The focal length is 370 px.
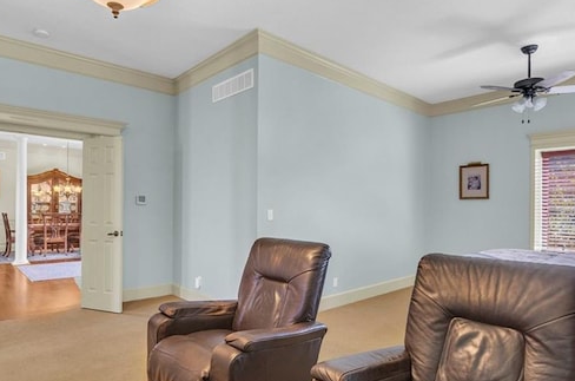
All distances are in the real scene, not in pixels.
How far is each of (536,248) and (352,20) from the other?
4.00 meters

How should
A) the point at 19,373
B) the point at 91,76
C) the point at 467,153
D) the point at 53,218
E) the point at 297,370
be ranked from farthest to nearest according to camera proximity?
1. the point at 53,218
2. the point at 467,153
3. the point at 91,76
4. the point at 19,373
5. the point at 297,370

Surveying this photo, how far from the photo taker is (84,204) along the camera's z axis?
4.56m

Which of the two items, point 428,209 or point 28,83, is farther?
point 428,209

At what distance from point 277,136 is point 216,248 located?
58.4 inches

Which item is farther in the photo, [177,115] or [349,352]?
[177,115]

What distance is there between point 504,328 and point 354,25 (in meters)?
3.04

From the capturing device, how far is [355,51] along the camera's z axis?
13.9 ft

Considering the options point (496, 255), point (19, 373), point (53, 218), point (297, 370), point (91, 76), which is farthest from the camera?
point (53, 218)

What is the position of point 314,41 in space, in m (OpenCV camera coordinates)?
(0.28, -1.56, 4.00)

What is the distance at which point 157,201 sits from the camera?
197 inches

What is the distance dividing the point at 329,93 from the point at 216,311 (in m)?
3.04

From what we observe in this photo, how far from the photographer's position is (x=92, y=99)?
4497mm

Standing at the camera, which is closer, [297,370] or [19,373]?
[297,370]

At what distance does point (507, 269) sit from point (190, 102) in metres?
4.23

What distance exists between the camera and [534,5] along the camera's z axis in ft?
10.6

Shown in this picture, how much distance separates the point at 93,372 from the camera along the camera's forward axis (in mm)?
2757

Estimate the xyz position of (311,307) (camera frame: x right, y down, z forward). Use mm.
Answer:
(144, 694, 2190)

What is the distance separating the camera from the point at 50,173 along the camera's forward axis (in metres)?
10.0

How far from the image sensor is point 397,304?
4.70m

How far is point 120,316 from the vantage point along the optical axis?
13.5 feet

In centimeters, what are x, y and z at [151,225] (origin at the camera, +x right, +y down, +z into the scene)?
(-180, 47, 494)

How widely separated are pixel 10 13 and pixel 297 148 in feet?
9.59
